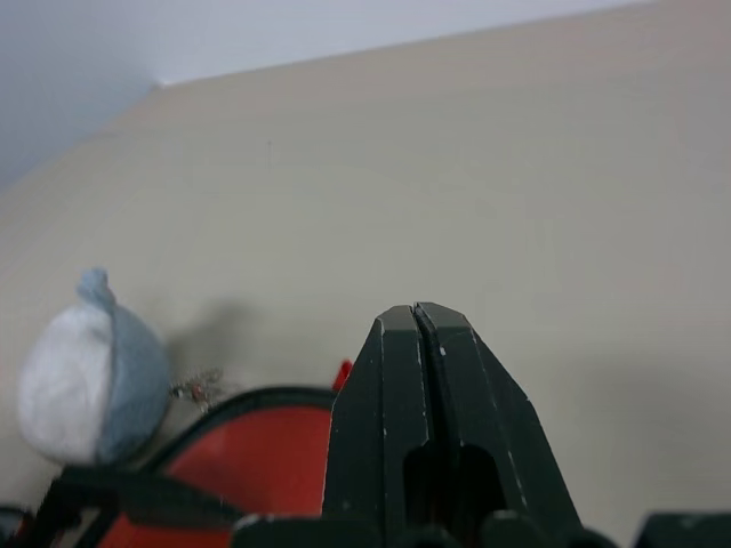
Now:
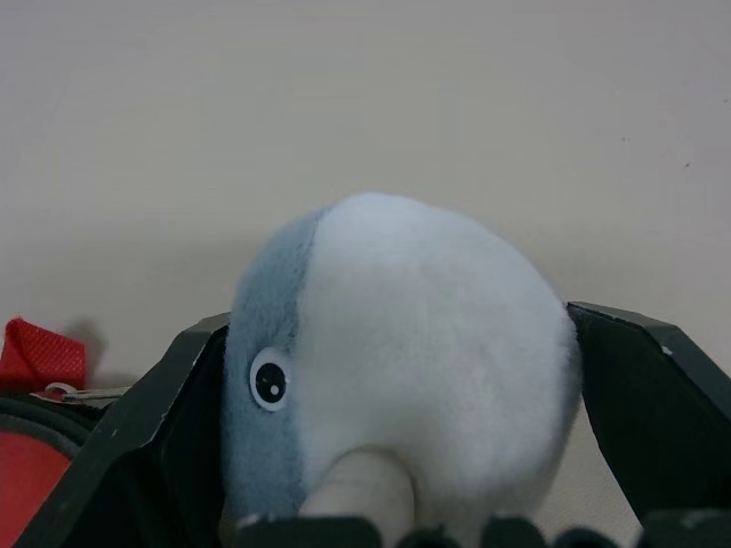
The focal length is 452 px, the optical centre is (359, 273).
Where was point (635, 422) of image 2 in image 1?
on the gripper
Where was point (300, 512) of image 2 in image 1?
on the gripper
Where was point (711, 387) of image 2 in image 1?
on the gripper
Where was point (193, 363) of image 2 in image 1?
on the gripper
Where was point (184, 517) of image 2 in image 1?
on the gripper
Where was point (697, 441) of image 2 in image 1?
on the gripper
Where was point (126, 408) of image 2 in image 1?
on the gripper
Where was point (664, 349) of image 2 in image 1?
on the gripper
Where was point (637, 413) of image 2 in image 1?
on the gripper
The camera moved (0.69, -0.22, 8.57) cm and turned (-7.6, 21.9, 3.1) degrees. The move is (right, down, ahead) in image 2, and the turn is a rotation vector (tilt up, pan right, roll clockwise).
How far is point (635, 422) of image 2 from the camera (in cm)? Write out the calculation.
In image 1: it moves with the camera, so can't triangulate
Depth by eye ≈ 7.3 cm
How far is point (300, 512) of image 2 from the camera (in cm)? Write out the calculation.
In image 1: it moves with the camera, so can't triangulate
Depth by eye ≈ 5.9 cm
